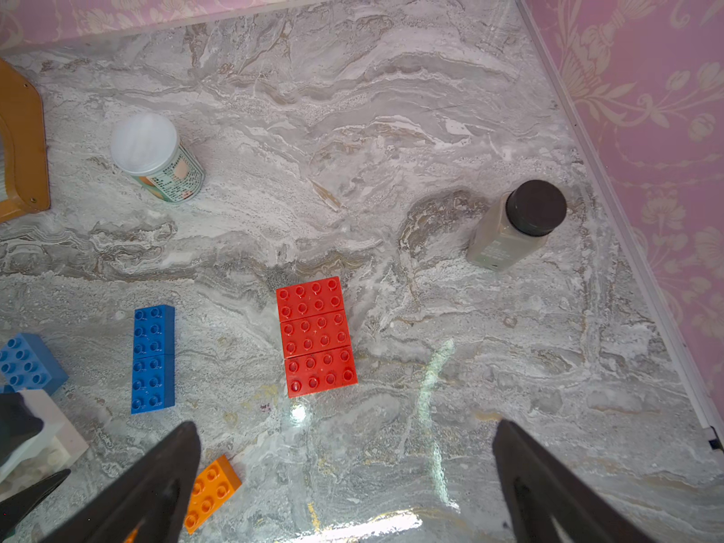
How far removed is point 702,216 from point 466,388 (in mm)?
310

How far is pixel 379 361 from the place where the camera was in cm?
32.2

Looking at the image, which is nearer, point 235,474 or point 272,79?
point 235,474

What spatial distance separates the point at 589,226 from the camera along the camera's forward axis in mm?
370

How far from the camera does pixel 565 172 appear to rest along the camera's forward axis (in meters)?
0.388

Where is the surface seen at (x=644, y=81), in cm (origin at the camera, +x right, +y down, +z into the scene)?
(33.3, -21.0, 37.7)

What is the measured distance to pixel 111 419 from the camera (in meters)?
0.296

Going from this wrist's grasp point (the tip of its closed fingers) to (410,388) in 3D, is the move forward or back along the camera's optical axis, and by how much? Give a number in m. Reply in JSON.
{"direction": "forward", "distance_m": 0.220}

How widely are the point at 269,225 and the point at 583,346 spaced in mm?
363

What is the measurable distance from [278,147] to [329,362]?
262 mm

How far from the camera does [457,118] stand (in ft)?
1.327

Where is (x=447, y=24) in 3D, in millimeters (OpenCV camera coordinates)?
(124, -337, 448)

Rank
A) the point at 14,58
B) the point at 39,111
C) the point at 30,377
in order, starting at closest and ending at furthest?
the point at 30,377, the point at 39,111, the point at 14,58

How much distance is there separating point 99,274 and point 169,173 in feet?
0.466

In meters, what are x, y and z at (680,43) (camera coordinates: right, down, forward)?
(0.335, -0.225, 0.337)

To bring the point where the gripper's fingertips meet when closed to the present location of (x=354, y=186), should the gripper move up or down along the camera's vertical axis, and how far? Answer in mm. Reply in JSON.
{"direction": "up", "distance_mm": 147}

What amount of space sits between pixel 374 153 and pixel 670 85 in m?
0.329

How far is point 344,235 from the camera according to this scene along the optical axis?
357 millimetres

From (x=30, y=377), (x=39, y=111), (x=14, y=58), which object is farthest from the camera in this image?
(x=14, y=58)

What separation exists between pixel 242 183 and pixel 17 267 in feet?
0.900

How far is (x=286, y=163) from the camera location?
37.9cm

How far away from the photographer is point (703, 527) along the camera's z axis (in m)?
0.295

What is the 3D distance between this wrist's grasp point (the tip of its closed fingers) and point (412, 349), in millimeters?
239

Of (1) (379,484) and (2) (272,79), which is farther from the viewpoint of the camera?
(2) (272,79)

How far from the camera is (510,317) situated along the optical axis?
1.111ft

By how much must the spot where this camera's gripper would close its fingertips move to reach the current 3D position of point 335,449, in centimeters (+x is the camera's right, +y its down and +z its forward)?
(-2.2, 11.2, 20.2)

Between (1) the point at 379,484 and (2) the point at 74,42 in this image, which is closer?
(1) the point at 379,484
